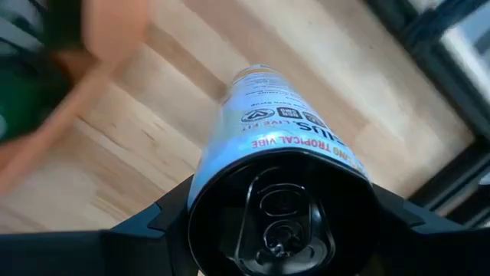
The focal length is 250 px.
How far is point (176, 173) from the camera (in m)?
0.246
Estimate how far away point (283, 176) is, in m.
0.071
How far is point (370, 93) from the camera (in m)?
0.232
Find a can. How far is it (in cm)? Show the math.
Position in the image: (266, 221)
Opposite edges: (197, 169), (364, 169)
Span in the image = 364 − 197 = 167 px
True span ≈ 5.1 cm
Distance from the camera = focal length × true span / span in the image = 250 × 5.1 / 167 = 7.6 cm
